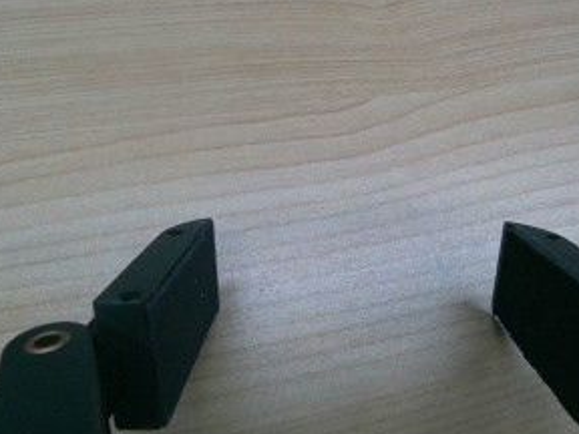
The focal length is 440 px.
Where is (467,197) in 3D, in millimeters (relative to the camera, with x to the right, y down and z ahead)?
(51, -5, 123)

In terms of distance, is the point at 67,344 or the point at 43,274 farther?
the point at 43,274

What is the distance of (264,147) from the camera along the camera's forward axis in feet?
0.437

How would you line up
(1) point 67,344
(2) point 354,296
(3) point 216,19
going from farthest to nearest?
(3) point 216,19, (2) point 354,296, (1) point 67,344

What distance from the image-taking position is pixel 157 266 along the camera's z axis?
74mm

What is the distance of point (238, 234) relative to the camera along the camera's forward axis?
0.119 m

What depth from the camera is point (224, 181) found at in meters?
0.128

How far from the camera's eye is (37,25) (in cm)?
16.3

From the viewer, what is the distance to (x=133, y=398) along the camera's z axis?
0.068 m

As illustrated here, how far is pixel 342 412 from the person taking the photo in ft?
0.313

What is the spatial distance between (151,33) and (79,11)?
31mm

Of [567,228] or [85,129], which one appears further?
[85,129]

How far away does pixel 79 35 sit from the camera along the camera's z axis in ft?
0.526

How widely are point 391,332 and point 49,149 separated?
0.367ft

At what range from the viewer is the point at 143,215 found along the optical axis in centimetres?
12.3

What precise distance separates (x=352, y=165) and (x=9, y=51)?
0.412ft

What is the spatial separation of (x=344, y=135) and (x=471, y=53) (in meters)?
0.062

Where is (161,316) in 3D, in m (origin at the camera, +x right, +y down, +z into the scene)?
(-0.019, 0.015, 0.068)

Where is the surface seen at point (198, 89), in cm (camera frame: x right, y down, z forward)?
(-3.0, -4.2, 14.6)

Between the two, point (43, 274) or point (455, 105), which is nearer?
point (43, 274)

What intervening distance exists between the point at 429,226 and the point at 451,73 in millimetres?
62

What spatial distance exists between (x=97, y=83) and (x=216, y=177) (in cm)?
5.7

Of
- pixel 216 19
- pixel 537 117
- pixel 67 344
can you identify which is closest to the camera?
pixel 67 344
